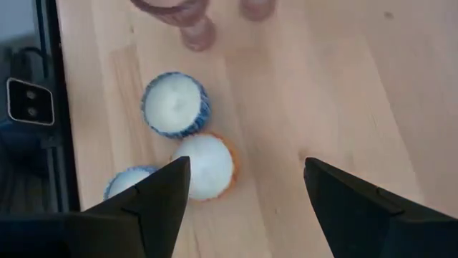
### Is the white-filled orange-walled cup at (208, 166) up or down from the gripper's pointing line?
down

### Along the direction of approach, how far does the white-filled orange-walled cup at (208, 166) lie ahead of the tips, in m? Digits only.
0.08

